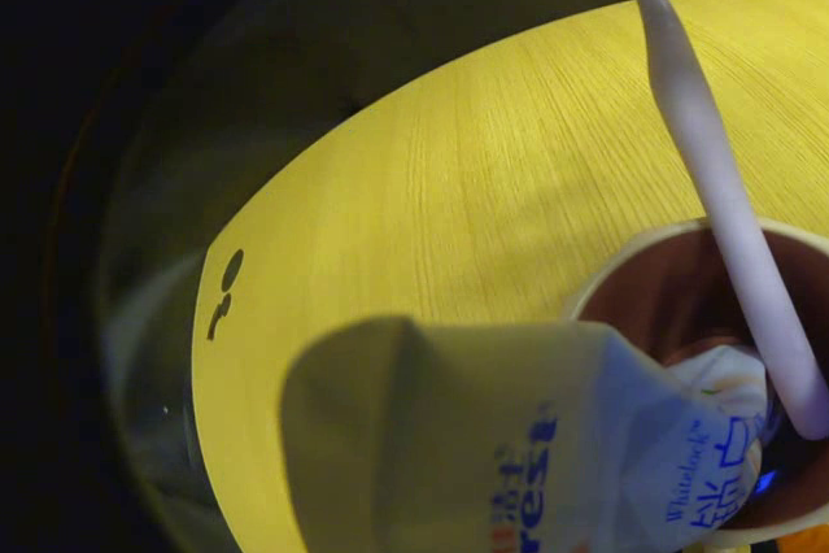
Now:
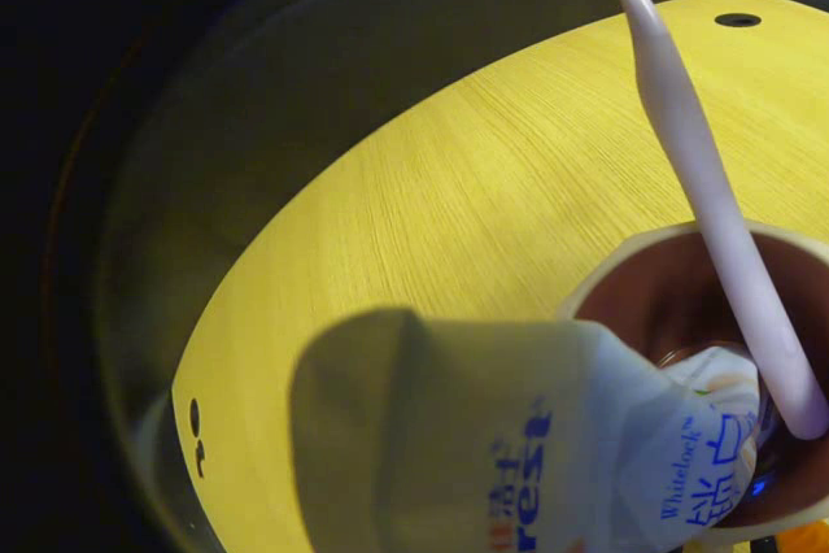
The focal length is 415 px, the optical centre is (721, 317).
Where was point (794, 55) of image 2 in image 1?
out of view
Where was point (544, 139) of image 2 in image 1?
[738, 54]
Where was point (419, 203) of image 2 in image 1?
[605, 77]
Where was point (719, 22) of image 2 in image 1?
out of view
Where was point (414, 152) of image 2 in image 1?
[590, 41]
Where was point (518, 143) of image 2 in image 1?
[712, 51]
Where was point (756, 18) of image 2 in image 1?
out of view
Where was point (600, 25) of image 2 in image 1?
out of view
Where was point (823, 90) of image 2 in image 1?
out of view
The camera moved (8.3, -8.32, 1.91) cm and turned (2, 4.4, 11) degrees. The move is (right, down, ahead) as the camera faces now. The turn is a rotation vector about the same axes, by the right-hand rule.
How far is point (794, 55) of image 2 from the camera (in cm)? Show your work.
In image 1: out of view, so can't triangulate
Depth by eye: about 33.3 cm
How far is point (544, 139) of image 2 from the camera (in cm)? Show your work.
In image 1: (738, 54)
Lens distortion: too large to triangulate
Depth by eye: about 27.6 cm
